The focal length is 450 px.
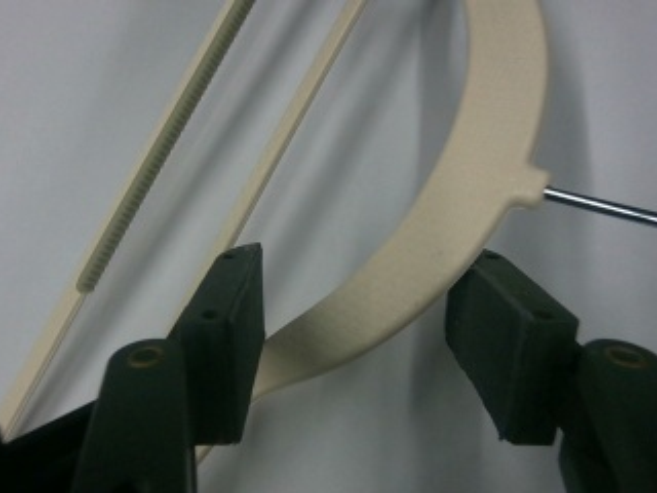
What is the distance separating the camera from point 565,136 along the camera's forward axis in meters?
0.124

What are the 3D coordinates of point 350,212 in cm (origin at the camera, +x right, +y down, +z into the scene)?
(0.7, -1.1, 14.3)

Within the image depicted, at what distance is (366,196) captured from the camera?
0.467 ft

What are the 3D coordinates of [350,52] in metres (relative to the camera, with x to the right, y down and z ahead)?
(0.008, -0.073, 0.166)

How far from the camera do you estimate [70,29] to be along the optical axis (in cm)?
25.8

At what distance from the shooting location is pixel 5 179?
23.0 centimetres

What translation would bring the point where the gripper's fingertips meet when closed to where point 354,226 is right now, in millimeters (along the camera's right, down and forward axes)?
(1, -14, 27)

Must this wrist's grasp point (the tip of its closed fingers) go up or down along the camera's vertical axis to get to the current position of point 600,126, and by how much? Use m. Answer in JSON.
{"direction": "up", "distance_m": 0.040}

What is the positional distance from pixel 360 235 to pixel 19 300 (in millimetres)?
157

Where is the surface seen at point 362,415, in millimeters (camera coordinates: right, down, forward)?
(9, 45, 119)

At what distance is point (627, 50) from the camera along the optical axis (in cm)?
12.6

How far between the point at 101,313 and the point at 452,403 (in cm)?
13.1

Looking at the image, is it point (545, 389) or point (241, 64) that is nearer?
point (545, 389)

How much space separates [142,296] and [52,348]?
45 millimetres

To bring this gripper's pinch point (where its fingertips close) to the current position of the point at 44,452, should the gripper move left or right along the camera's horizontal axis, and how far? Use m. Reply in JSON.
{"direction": "left", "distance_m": 0.048}

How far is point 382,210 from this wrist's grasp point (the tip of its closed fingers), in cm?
3.2

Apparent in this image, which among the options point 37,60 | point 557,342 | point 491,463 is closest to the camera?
point 557,342

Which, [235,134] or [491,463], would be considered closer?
[491,463]

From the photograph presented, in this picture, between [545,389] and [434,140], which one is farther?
[434,140]

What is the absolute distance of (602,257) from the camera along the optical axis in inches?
4.37

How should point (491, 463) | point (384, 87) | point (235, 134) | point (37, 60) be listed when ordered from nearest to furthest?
point (491, 463) → point (384, 87) → point (235, 134) → point (37, 60)

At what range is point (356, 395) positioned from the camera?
0.399ft

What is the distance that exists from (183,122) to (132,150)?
0.031m

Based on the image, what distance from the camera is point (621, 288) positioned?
107 millimetres

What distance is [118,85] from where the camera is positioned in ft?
0.718

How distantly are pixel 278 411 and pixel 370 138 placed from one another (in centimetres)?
9.1

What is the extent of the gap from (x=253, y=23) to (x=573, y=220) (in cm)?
15.4
